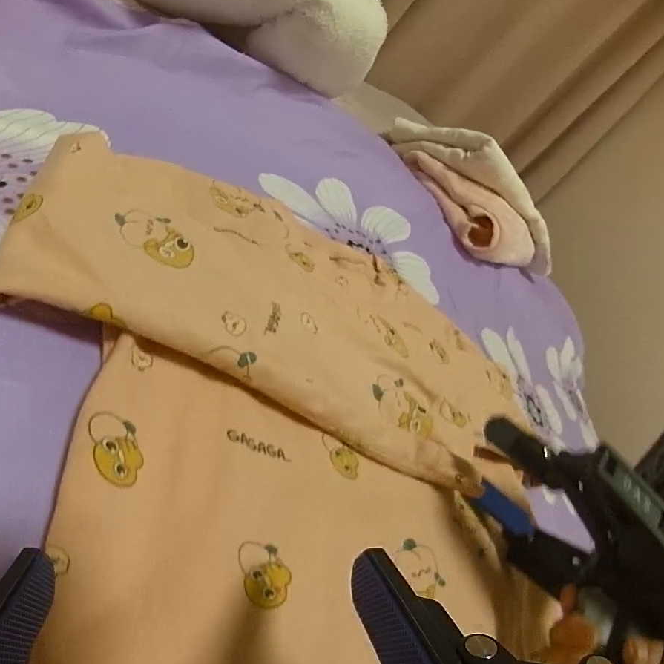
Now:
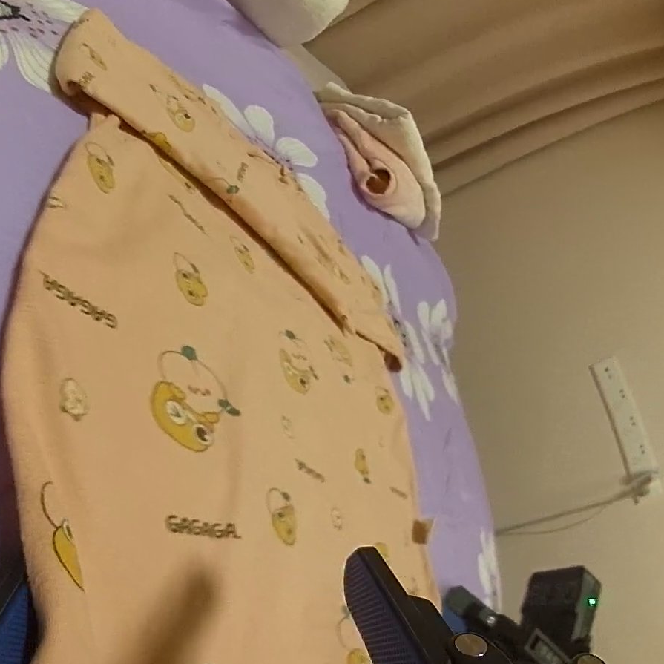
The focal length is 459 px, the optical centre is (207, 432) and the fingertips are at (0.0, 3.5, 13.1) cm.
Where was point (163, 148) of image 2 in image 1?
[202, 359]
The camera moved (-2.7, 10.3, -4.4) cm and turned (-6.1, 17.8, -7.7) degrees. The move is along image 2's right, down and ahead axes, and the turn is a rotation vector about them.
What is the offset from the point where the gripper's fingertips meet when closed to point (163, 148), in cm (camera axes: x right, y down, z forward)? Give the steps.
Same point in image 1: (202, 359)
Lens distortion: too large to triangulate
Depth ≈ 23.1 cm
Right of the camera ≈ -2.6 cm
Down from the camera ≈ -16.7 cm
From the fingertips = (right, down, depth) − fingertips = (-2.6, -16.7, 23.1) − (0.0, 3.5, 13.1) = (-2.6, -20.2, 10.0) cm
Is that point where the fingertips would close? no
